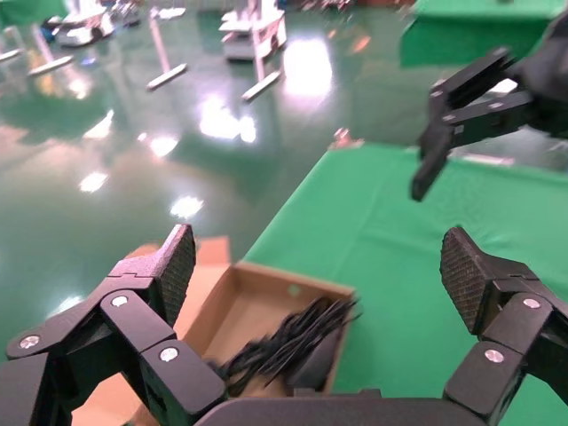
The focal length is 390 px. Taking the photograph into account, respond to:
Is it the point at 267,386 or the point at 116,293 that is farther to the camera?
the point at 267,386

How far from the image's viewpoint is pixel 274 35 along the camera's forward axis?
369.1 cm

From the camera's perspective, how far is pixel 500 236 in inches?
24.17

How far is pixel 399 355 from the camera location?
477 mm

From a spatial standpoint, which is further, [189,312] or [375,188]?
[375,188]

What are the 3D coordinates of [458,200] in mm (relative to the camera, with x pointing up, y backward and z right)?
(23, -691, 317)

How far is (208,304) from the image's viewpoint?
19.53 inches

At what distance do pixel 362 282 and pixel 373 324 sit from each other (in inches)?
2.84

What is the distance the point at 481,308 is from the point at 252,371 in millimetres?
377

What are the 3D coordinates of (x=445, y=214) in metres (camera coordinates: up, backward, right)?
(-0.002, -0.665, 0.283)

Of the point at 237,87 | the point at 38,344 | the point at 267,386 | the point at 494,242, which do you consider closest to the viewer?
the point at 38,344

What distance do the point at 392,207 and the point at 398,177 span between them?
0.319ft

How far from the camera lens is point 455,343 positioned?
481 millimetres

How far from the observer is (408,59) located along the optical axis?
1.659 meters

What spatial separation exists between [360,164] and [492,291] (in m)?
0.705

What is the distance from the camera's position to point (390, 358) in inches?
18.68

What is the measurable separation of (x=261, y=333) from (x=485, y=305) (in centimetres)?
42.2

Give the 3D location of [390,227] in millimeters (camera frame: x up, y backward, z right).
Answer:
(-25, -652, 182)

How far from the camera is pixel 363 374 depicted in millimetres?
465

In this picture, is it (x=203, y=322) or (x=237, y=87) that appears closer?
(x=203, y=322)

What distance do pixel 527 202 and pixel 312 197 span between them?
0.382m

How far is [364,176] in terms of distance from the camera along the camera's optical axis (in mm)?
770

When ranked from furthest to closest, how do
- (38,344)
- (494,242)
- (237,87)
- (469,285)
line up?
(237,87) → (494,242) → (469,285) → (38,344)
